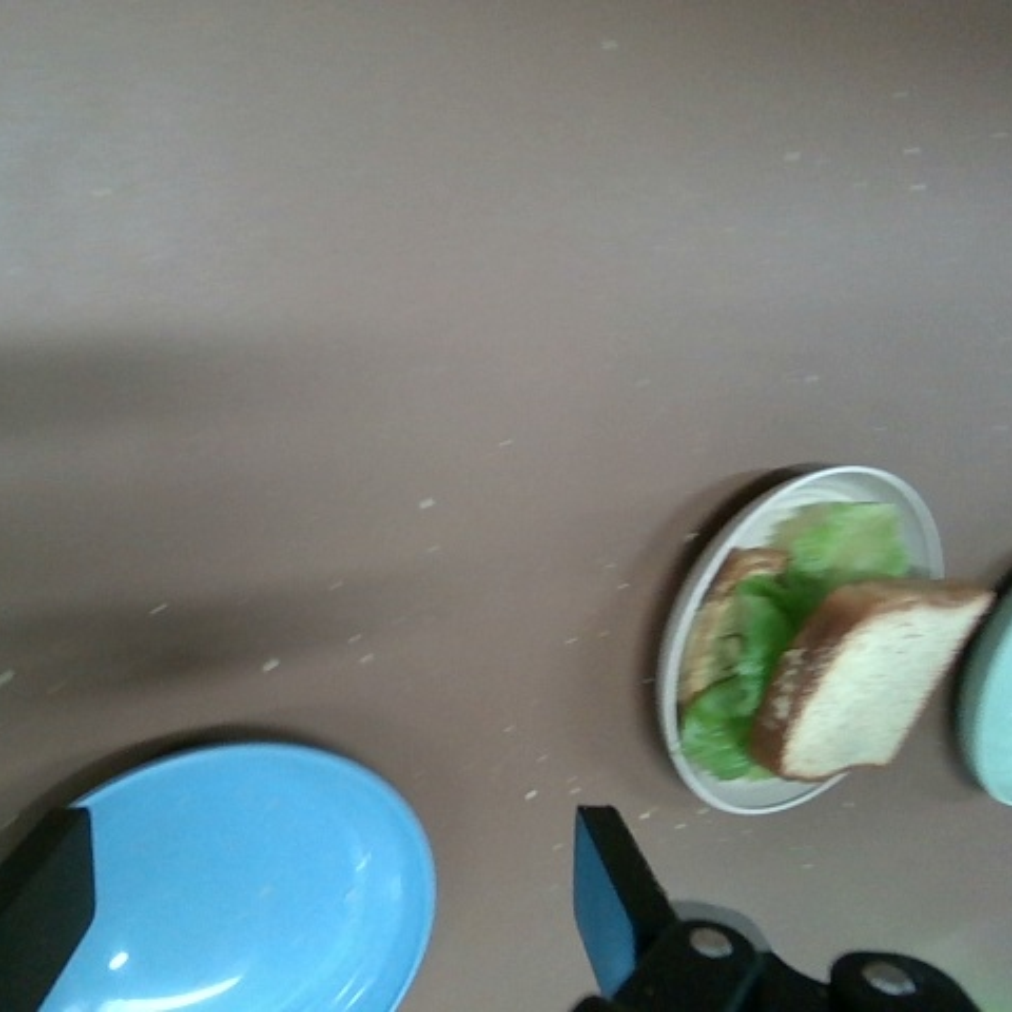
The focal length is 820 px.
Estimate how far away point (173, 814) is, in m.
0.33
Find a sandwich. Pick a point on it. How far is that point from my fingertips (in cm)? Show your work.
Where the fingertips would meet: pixel (337, 823), depth ≈ 16.4 cm
Sandwich: pixel (835, 671), depth ≈ 35.8 cm
Ahead = object depth − fingertip depth = 35.8 − 16.4 = 19.4 cm
Right of the fingertips ≈ 20.8 cm
Down from the fingertips ≈ 0.7 cm
Distance = √(ahead² + right² + down²) = √(19.4² + 20.8² + 0.7²) = 28.5 cm
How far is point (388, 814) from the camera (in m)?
0.36
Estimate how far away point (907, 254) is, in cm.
42.5
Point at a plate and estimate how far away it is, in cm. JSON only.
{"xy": [757, 798], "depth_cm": 45.5}
